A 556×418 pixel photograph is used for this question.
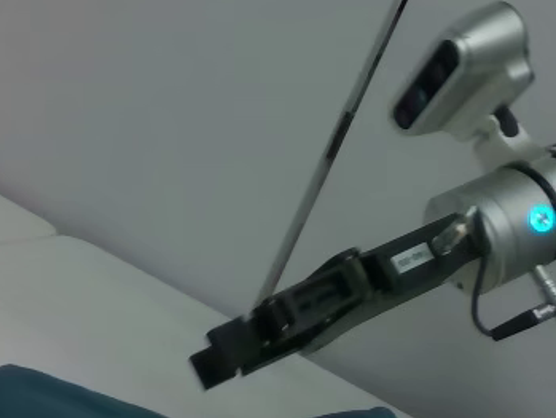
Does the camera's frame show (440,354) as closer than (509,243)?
No

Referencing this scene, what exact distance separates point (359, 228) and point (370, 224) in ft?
0.034

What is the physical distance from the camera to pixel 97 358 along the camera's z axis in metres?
0.620

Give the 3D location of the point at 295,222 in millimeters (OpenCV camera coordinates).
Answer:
(15, 12, 836)

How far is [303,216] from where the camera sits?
835 millimetres

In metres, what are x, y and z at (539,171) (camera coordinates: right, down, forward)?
(0.133, -0.019, 0.507)

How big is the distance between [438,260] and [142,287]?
0.391m

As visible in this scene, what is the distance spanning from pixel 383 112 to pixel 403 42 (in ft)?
0.195

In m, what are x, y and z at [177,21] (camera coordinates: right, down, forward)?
(-0.088, -0.165, 0.852)

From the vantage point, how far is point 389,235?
0.820 metres

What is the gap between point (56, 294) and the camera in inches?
27.46

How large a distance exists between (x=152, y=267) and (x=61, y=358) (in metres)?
0.274

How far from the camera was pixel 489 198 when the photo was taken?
491mm

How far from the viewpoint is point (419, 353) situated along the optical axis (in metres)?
0.814

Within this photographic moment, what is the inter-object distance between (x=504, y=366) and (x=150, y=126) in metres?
0.363

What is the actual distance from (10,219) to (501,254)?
48.0cm

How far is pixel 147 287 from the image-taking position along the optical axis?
810mm

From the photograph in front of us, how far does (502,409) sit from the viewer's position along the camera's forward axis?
0.800m

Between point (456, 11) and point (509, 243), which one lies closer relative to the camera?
point (509, 243)

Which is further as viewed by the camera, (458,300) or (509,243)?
(458,300)

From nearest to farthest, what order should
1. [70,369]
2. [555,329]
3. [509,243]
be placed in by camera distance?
[509,243]
[70,369]
[555,329]

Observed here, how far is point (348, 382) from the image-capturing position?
0.823 meters

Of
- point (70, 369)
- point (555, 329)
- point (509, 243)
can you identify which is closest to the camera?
point (509, 243)
